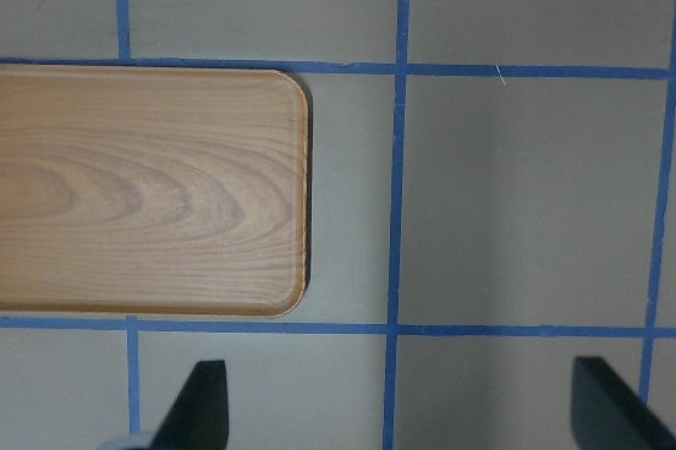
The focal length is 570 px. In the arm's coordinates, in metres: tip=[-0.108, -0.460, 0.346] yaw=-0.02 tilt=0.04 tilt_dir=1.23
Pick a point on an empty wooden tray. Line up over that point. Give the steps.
Empty wooden tray: at (136, 186)
Going straight down, the gripper lands at: (363, 203)
Error right in the picture ≈ -0.204 m
Error up in the picture ≈ 0.021 m
Picture right, in the arm's axes = (cos(yaw), sin(yaw)) = (cos(-0.02), sin(-0.02)) = (1.000, -0.020)
Picture up, in the arm's axes = (-sin(yaw), cos(yaw)) = (0.020, 1.000)
Move = error right × picture right + error up × picture up = -0.204 × (1.000, -0.020) + 0.021 × (0.020, 1.000) = (-0.204, 0.025) m
Target = tip + move = (-0.108, -0.460) + (-0.204, 0.025) = (-0.312, -0.435) m
Distance to move = √((-0.204)² + 0.025²) = 0.206 m
Lined up before the move (within 0.02 m)? 0.206 ≥ 0.02, so no
